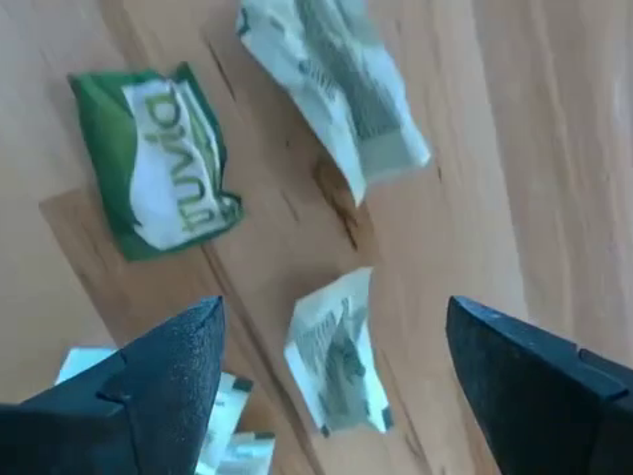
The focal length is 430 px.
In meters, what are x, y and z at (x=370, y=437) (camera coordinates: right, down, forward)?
(0.019, 0.073, 0.158)

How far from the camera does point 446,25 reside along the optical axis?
0.121 meters

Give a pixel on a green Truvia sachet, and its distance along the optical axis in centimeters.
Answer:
(166, 162), 11.4 centimeters

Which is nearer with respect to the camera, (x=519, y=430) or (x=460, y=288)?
(x=519, y=430)

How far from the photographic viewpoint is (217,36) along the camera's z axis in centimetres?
11.2

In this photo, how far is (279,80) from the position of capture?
0.111m

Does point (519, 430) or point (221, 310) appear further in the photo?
point (221, 310)

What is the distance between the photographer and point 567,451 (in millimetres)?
68

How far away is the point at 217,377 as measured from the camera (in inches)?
3.86

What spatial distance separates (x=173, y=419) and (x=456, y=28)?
120mm

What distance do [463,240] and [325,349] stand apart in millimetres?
56

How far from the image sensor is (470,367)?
3.77 inches

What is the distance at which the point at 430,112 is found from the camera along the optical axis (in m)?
0.127

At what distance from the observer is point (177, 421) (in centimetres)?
7.5

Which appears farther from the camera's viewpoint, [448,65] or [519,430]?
[448,65]

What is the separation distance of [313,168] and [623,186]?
10.3 cm

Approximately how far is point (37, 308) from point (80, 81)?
0.067m

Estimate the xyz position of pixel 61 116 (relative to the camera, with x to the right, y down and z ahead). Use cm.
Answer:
(-6.7, -3.2, 11.1)
